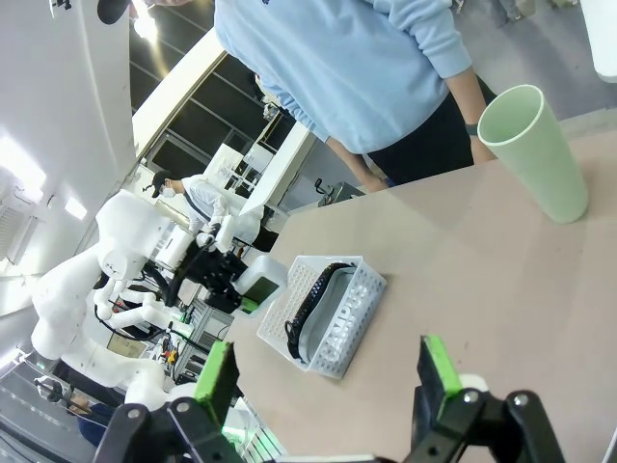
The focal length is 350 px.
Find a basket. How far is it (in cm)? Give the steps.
Position in the image: (332, 318)
Endpoints: (294, 365), (350, 256)
Apparent span = √((350 - 294)² + (365 - 256)²) = 123 px
Actual span ≈ 21.3 cm
Depth = focal length × actual span / apparent span = 350 × 21.3 / 123 = 60.6 cm
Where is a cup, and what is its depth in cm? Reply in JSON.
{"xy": [534, 152], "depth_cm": 28.0}
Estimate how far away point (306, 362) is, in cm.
55.2
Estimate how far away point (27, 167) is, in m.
2.14
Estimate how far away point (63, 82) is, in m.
2.01
